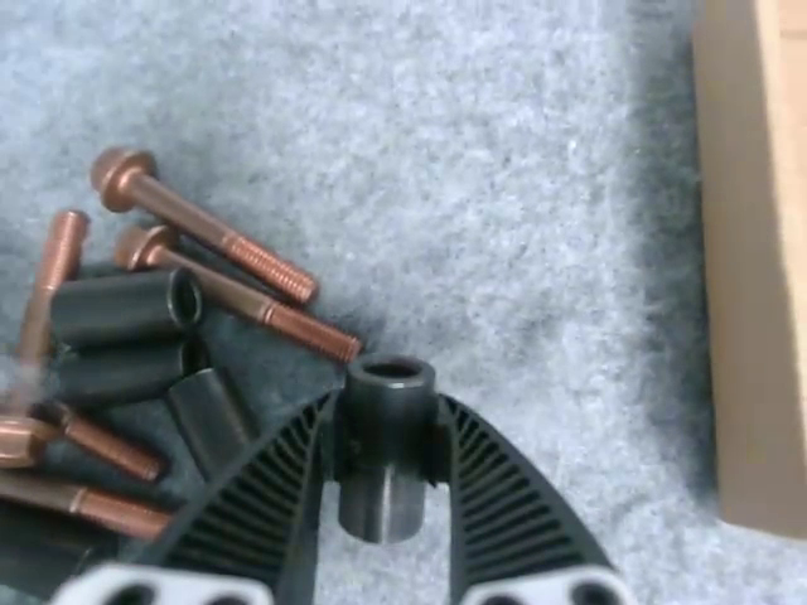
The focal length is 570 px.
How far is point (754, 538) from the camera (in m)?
0.14
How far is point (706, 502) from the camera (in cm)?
14.5
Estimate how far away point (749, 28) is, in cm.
13.9
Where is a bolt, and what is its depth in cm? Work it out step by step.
Location: (141, 248)
Edge pixels: (120, 237), (356, 338)
Size in the image = sqrt((356 - 120)**2 + (338 - 237)**2) = 257 px
True size ~ 7.1 cm
Distance from the camera = focal length * true size / size in the image = 570 * 7.1 / 257 = 15.7 cm
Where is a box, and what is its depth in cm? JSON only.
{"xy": [749, 40], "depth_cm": 13.9}
